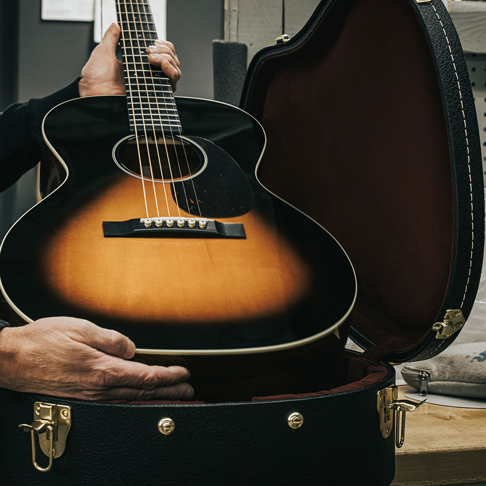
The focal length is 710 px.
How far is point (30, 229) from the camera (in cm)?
74.3
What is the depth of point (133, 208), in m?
0.811
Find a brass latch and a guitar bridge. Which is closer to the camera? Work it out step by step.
Brass latch: pixel (49, 430), depth ~ 63.4 cm
Guitar bridge: pixel (173, 228), depth ~ 77.7 cm
Comparison: 63.4 < 77.7
Closer: brass latch
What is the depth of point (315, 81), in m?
1.030
